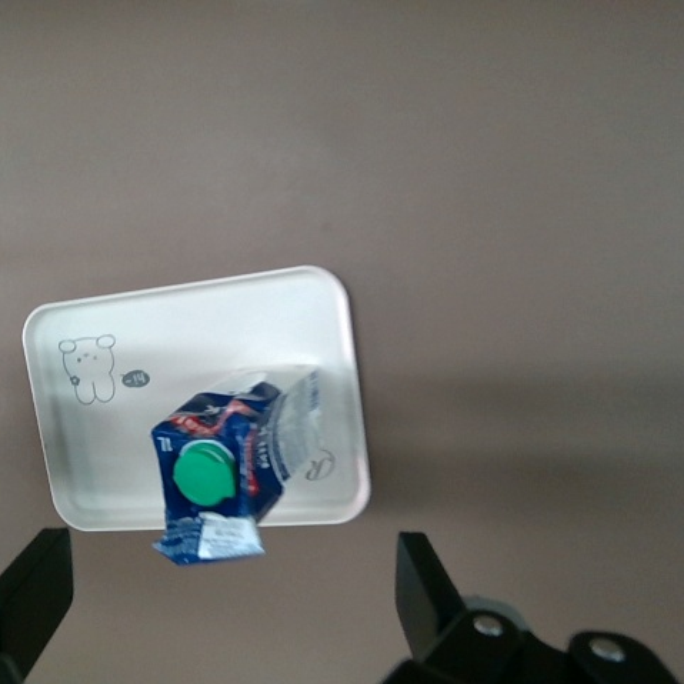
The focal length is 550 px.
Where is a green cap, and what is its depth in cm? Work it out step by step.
Location: (204, 474)
Endpoints: (204, 441), (204, 506)
Size in pixels = 506 - 441 = 65 px
Physical size ≈ 3.5 cm
Depth = focal length × physical size / size in pixels = 550 × 3.5 / 65 = 29.6 cm
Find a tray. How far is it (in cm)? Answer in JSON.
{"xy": [116, 363], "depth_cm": 51.6}
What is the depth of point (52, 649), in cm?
57.7
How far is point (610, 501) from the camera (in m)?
0.432
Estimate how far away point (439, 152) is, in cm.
42.9
